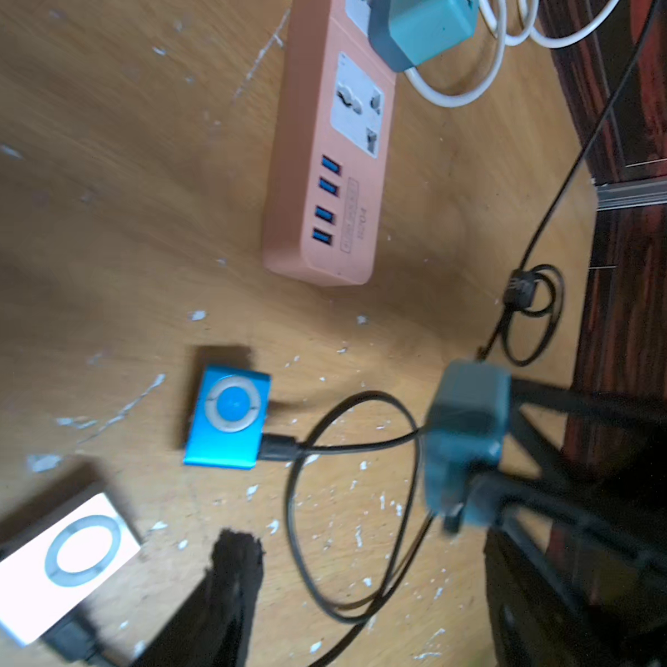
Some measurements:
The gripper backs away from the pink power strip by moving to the right.
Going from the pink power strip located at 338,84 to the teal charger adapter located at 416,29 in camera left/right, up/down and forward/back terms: 3.6 centimetres right, 2.4 centimetres up and 0.1 centimetres back.
